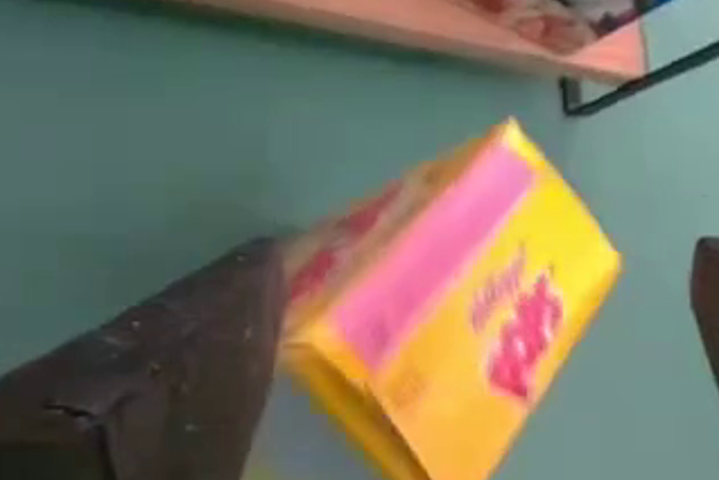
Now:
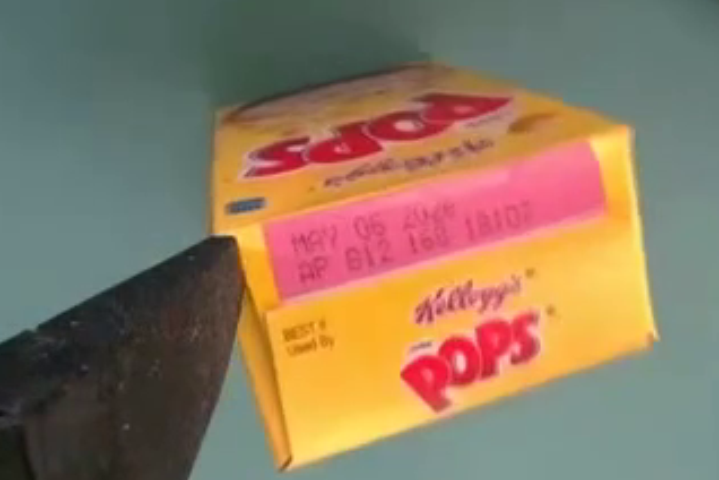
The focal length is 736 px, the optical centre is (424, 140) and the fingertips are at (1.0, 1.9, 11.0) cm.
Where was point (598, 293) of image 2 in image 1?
[570, 234]
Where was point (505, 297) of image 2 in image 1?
[519, 272]
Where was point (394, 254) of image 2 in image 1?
[431, 284]
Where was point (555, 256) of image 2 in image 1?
[529, 221]
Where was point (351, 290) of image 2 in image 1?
[419, 331]
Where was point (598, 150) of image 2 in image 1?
[504, 142]
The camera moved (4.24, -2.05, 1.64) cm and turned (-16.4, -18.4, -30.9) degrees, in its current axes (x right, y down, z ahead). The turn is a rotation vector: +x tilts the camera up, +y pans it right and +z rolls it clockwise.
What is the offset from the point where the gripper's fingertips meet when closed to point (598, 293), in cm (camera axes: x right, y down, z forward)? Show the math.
In image 1: (570, 234)
Lens distortion: small
With the camera's turn undone = (570, 234) rotated by (16.4, 18.4, 30.9) degrees = (806, 165)
Disparity in x = 806 - 598 = 208 px
Pixels from centre = 806 - 424 = 382 px
Depth = (focal length * move right - pixels from centre * move ahead) / disparity = (736 * 4.24 - 382 * 1.64) / 208 = (3120.64 - 626.48) / 208 = 2494.16 / 208 = 12.0 cm
Right of the camera = (x - centre x) * depth / focal length = (598 - 424) * 12.0 / 736 = 2.8 cm
Down from the camera = (y - centre y) * depth / focal length = (293 - 140) * 12.0 / 736 = 2.5 cm
Offset = (right, down, depth) - fingertips = (2.8, 2.5, 12.0) - (1.0, 1.9, 11.0) = (1.8, 0.6, 1.0) cm
If I closed now, would that point be between the fingertips? maybe
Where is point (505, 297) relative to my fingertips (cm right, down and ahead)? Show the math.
In image 1: (519, 272)
Lens distortion: small
With the camera's turn undone = (519, 272) rotated by (16.4, 18.4, 30.9) degrees = (731, 168)
Disparity in x = 731 - 505 = 226 px
Pixels from centre = 731 - 424 = 307 px
Depth = (focal length * move right - pixels from centre * move ahead) / disparity = (736 * 4.24 - 307 * 1.64) / 226 = (3120.64 - 503.48) / 226 = 2617.16 / 226 = 11.6 cm
Right of the camera = (x - centre x) * depth / focal length = (505 - 424) * 11.6 / 736 = 1.3 cm
Down from the camera = (y - centre y) * depth / focal length = (297 - 140) * 11.6 / 736 = 2.5 cm
Offset = (right, down, depth) - fingertips = (1.3, 2.5, 11.6) - (1.0, 1.9, 11.0) = (0.3, 0.6, 0.6) cm
If I closed now, would that point be between the fingertips? yes
